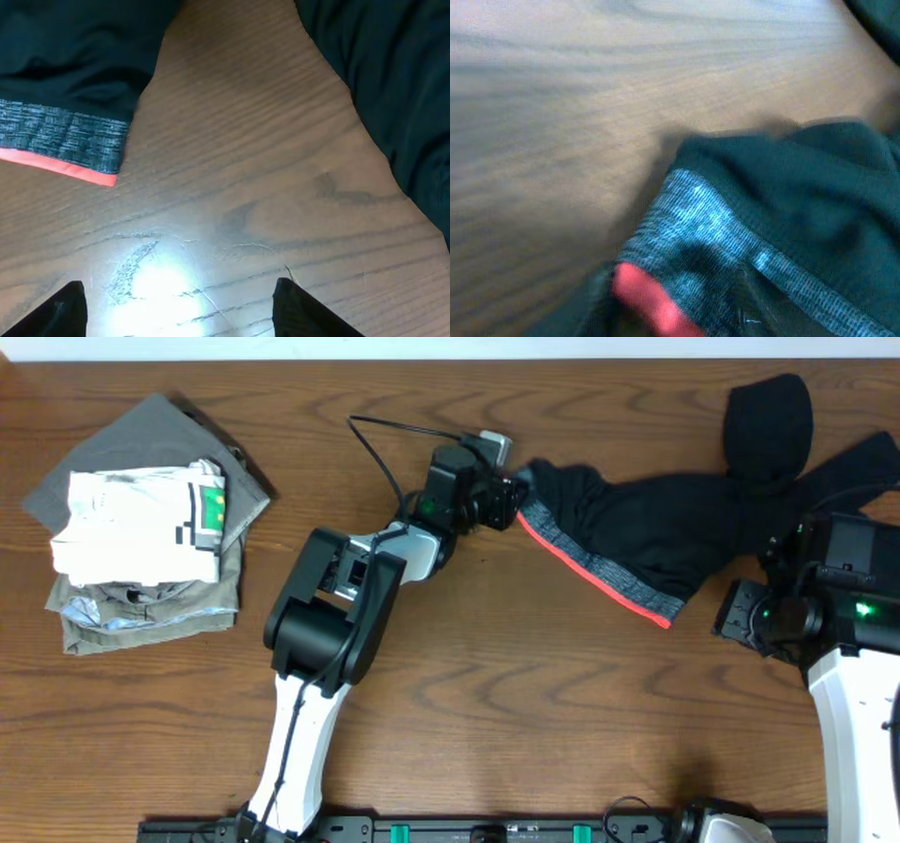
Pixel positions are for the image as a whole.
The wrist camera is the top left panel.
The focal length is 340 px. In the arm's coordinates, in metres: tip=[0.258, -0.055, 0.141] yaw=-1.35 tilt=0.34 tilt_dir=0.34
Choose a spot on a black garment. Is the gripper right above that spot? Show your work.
Black garment: at (427, 122)
Where the gripper would land: (187, 212)
Offset right in the picture ≈ 0.162 m
Offset up in the picture ≈ 0.064 m
Picture right, in the arm's axes = (cos(yaw), sin(yaw)) = (cos(-1.35), sin(-1.35)) = (0.219, -0.976)
Picture up, in the arm's axes = (-sin(yaw), cos(yaw)) = (0.976, 0.219)
Move = offset right · picture right + offset up · picture up = 0.162 · (0.219, -0.976) + 0.064 · (0.976, 0.219) = (0.098, -0.144) m
New position = tip + move = (0.258, -0.055) + (0.098, -0.144) = (0.356, -0.199) m
Distance to move = √(0.098² + (-0.144)²) = 0.174 m
Lined up (within 0.02 m)? 0.174 ≥ 0.02, so no
